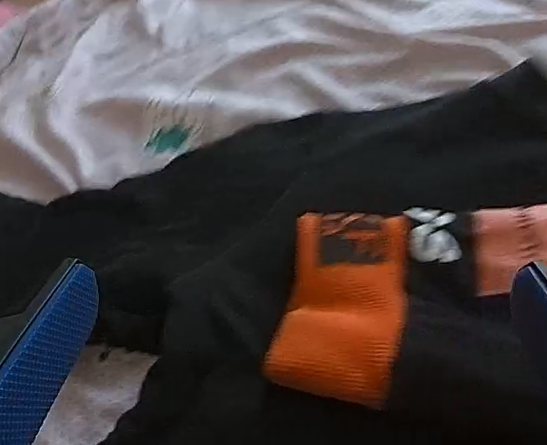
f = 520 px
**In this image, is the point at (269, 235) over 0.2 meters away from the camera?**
yes

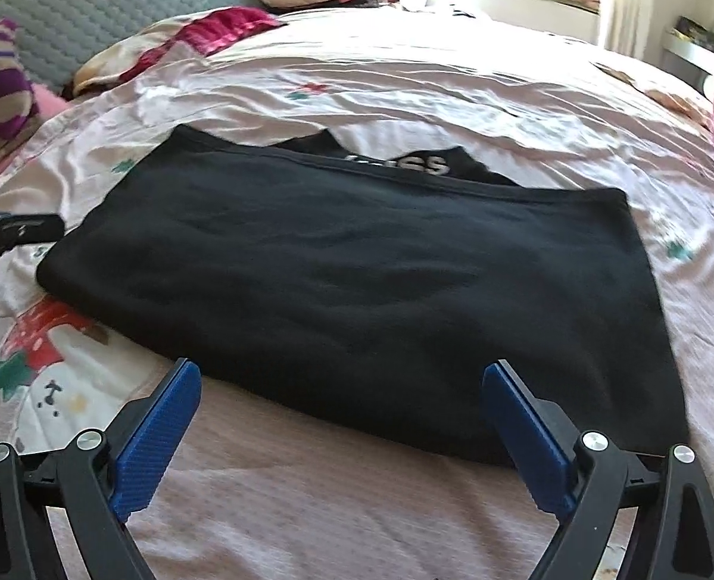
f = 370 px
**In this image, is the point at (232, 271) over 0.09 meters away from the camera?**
yes

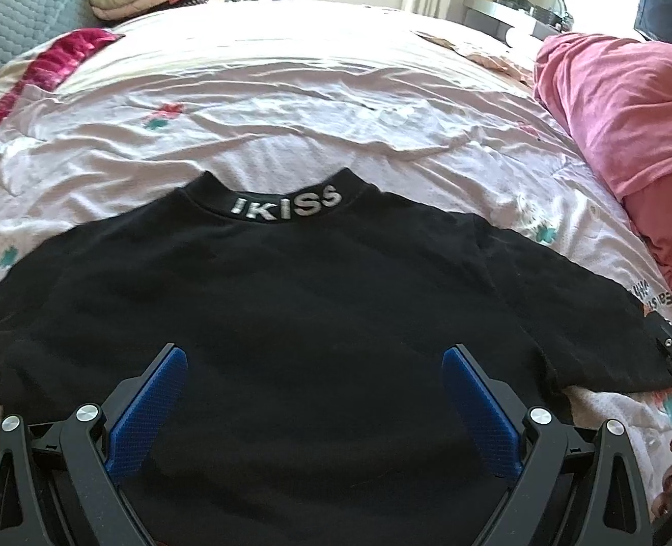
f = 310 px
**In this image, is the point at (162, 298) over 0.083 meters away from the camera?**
yes

